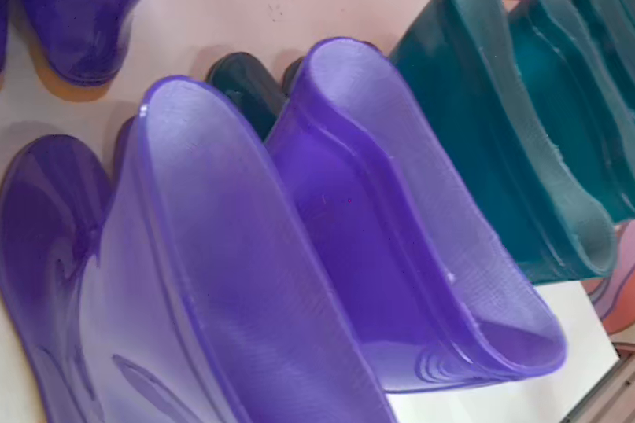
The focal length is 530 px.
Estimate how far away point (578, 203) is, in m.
0.272
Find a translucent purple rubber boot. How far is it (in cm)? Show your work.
Location: (454, 322)
Edges: (295, 79), (488, 383)
Span in the image = √((488 − 295)² + (383 − 79)²) = 360 px
Real span ≈ 14.0 cm
Distance = focal length × real span / span in the image = 530 × 14.0 / 360 = 20.6 cm
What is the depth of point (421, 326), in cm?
21.5
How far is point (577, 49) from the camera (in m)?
0.351
